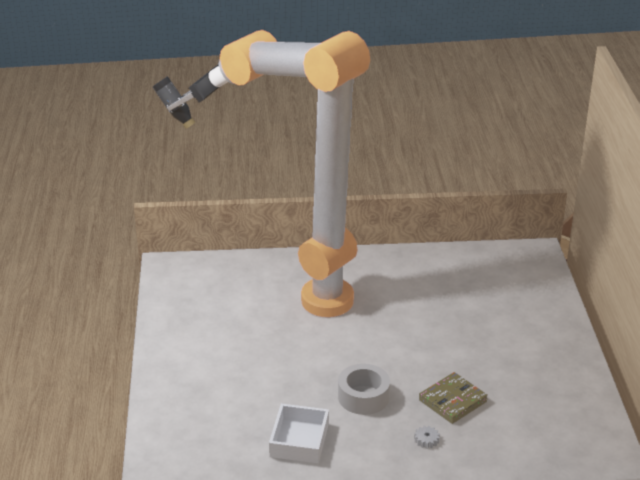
Report the point-to-point distance between the gear at column 426, row 437 and the box at column 453, row 397. In centimetres, please.
13
I'm trying to figure out how much farther back the bottle at column 172, row 98 is than the tray at column 299, row 433. Any idea (centimetres)?
41
At what distance from the camera does the box at column 453, row 397 appear (centimetres)?
264
Please compute the straight-line distance between point column 352, row 149 and the tray at column 299, row 433. In centimetres, please.
240
Measure the bottle at column 172, row 98 to point column 399, row 382, straight line. In centimetres, please.
89
Camera distance of the gear at column 426, row 437 (centimetres)?
255
Point column 307, row 73 nearer to the lens than point column 223, row 174? Reply YES or NO.
YES
